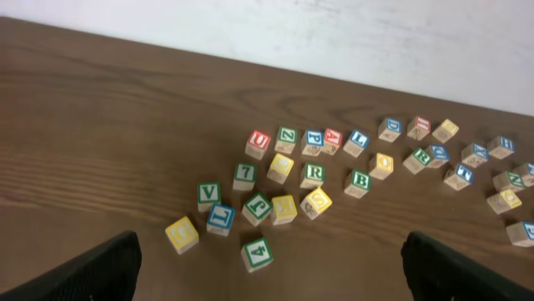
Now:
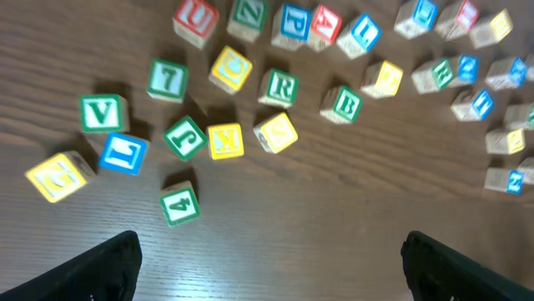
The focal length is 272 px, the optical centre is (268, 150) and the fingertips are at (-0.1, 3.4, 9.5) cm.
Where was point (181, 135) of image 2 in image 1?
[255, 203]
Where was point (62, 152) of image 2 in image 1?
[185, 216]
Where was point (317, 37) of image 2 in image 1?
[329, 145]
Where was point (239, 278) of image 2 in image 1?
out of view
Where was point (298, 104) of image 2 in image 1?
[327, 186]
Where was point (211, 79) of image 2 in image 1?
[269, 174]
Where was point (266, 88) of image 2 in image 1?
[305, 174]
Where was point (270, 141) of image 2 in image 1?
[314, 205]
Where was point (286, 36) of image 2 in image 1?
[311, 145]
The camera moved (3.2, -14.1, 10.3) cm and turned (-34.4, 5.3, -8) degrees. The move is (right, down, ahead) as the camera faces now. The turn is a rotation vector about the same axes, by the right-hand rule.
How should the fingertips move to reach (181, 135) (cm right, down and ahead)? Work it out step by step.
In image 1: (255, 203)
Lens distortion: small
With the camera's turn undone = (255, 203) rotated by (34.4, -5.3, 8) degrees = (232, 28)
Parallax in y = 28 - 135 = -107 px
Pixels from centre = 28 - 150 = -122 px
Depth = (focal length * move down - pixels from centre * move ahead) / parallax = (272 * (-14.1) - (-122) * 10.3) / (-107) = (-3835.2 - (-1256.6)) / (-107) = -2578.6 / (-107) = 24.1 cm
Right of the camera = (x - centre x) * depth / focal length = (181 - 268) * 24.1 / 272 = -7.7 cm
Down from the camera = (y - centre y) * depth / focal length = (135 - 150) * 24.1 / 272 = -1.3 cm
Offset = (right, down, depth) - fingertips = (-7.7, -1.3, 24.1) - (-0.1, 3.4, 9.5) = (-7.6, -4.7, 14.6) cm
Between the fingers? no
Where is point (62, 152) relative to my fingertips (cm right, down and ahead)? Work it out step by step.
In image 1: (185, 216)
Lens distortion: small
With the camera's turn undone = (185, 216) rotated by (34.4, -5.3, 8) degrees = (154, 31)
Parallax in y = 31 - 152 = -121 px
Pixels from centre = 31 - 150 = -119 px
Depth = (focal length * move down - pixels from centre * move ahead) / parallax = (272 * (-14.1) - (-119) * 10.3) / (-121) = (-3835.2 - (-1225.7)) / (-121) = -2609.5 / (-121) = 21.6 cm
Right of the camera ≈ -16.6 cm
Down from the camera ≈ 0.1 cm
Offset = (right, down, depth) - fingertips = (-16.6, 0.1, 21.6) - (-0.1, 3.4, 9.5) = (-16.5, -3.3, 12.1) cm
Between the fingers? no
